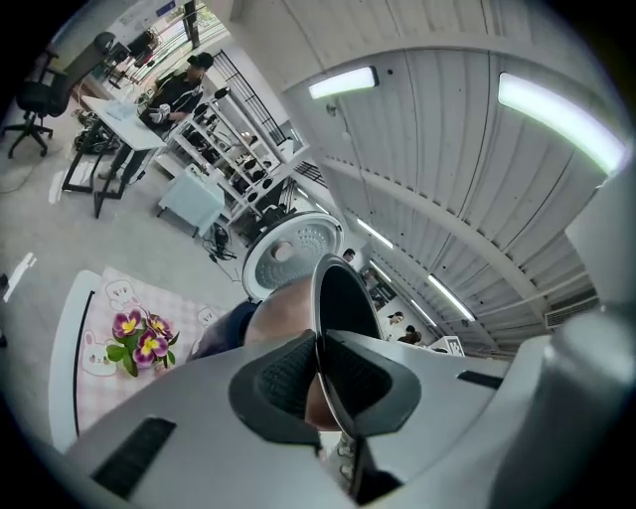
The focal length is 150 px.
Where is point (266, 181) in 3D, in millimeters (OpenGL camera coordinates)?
(-1022, 1556, -2818)

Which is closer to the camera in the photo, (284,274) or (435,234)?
(284,274)

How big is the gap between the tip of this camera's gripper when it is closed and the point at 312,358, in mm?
27

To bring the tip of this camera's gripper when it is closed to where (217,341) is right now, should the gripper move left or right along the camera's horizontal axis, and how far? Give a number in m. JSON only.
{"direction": "left", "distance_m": 0.177}

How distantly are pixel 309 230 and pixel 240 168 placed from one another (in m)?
3.101

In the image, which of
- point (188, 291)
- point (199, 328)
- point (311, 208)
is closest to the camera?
point (199, 328)

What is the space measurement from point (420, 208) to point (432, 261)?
1.558 metres

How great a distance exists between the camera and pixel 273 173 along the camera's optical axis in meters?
3.134

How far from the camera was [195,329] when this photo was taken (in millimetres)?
334

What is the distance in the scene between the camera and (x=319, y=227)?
0.319m

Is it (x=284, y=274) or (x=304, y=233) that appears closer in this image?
(x=304, y=233)

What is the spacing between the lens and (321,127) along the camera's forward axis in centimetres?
258.6

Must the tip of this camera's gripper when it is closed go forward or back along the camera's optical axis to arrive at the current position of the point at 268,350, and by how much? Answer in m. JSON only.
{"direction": "back", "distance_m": 0.033}

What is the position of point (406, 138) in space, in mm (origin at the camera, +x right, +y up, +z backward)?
(1116, 1472, -1417)

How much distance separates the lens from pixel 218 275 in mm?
1697

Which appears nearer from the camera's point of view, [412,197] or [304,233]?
[304,233]

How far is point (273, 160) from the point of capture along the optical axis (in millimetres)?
3101

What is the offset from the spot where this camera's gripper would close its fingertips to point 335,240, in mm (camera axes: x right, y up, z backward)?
(40, 98, -274)

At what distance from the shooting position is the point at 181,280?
44.71 inches

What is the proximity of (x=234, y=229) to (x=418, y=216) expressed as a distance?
371.2 centimetres

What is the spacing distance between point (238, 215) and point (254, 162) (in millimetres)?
1164

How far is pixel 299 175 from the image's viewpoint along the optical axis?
185.56 inches

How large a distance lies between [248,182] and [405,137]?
109.10 inches

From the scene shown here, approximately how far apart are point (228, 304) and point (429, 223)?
3.190 m

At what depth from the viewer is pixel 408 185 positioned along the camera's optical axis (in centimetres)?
203.7

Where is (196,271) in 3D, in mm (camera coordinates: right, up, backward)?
(-1315, -160, -1390)

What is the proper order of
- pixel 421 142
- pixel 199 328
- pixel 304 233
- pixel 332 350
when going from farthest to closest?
pixel 421 142 > pixel 199 328 > pixel 304 233 > pixel 332 350
